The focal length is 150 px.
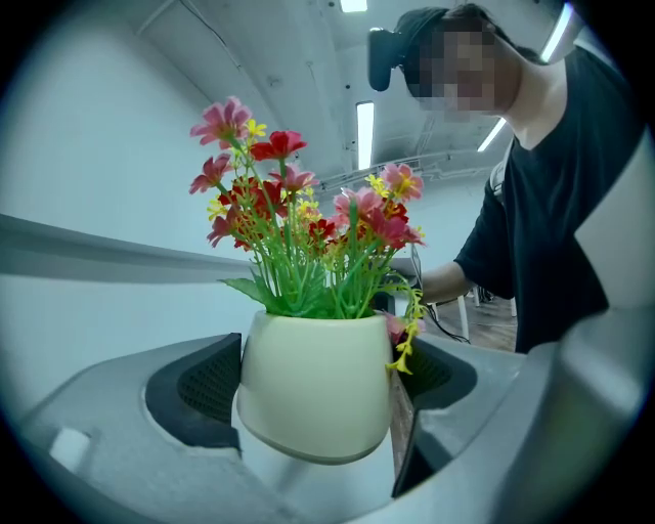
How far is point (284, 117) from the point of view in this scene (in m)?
1.61

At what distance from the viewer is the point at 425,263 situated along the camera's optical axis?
3.10 meters

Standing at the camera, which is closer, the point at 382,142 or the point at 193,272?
the point at 193,272

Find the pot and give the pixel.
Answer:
[314,385]

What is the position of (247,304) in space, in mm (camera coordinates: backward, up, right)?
(-1298, -424, -706)

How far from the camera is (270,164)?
2.12 m

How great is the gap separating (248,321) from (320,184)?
259.9cm

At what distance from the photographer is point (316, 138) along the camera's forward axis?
6.973ft

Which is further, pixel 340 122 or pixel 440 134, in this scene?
pixel 440 134

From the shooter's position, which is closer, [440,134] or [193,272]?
[193,272]

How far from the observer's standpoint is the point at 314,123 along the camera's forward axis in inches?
72.09

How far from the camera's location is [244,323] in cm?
118.3

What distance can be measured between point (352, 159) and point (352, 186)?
86.9 centimetres

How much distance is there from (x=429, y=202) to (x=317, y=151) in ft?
9.18

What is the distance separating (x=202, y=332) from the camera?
2.595ft

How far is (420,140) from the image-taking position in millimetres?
2450

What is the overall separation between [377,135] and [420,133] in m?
0.95

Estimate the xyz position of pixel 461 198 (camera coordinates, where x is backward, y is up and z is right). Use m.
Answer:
(-2.969, 1.513, 3.422)
